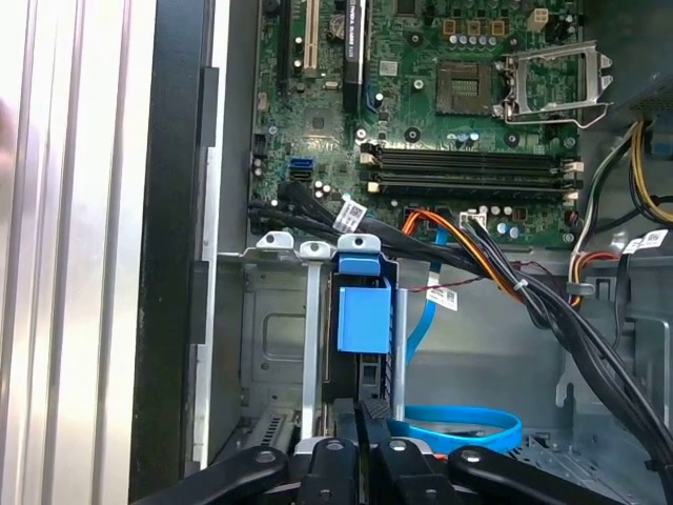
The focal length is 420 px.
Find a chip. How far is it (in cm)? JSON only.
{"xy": [464, 81], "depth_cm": 31.4}
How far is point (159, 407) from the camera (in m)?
0.152
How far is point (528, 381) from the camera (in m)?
0.322
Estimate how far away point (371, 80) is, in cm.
31.5
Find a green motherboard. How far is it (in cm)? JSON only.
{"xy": [431, 89], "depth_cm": 31.5}
